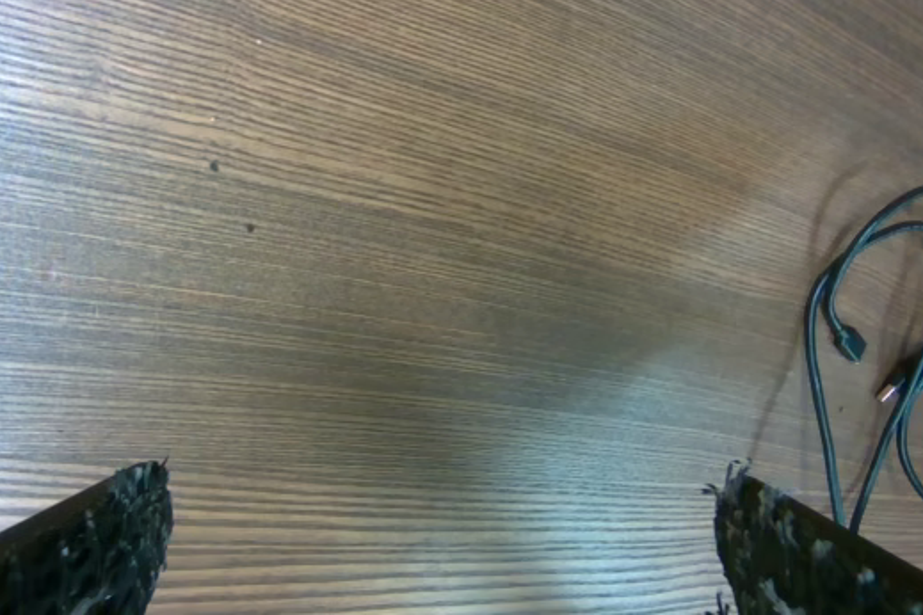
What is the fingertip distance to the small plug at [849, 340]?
36.3 cm

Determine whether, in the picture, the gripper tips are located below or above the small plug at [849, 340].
below

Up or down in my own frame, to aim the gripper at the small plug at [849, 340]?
down

